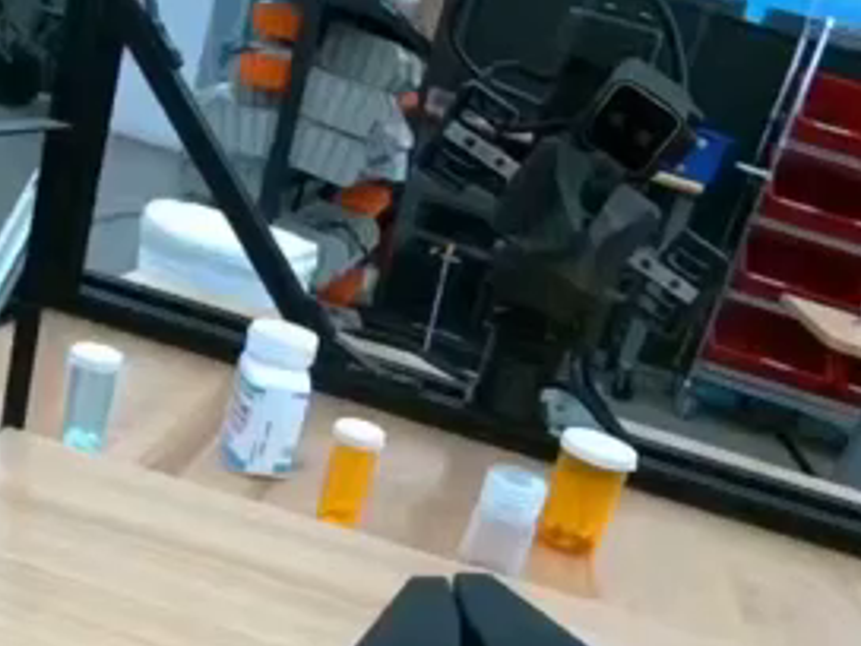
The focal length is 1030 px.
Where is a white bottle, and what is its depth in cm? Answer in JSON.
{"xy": [273, 384], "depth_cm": 57.4}
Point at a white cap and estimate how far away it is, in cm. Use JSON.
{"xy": [606, 451], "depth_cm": 59.6}
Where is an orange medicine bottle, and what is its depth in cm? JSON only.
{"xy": [359, 435], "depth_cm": 52.5}
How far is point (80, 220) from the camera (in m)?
0.77
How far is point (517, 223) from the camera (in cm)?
57.3
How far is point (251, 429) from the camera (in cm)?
58.4
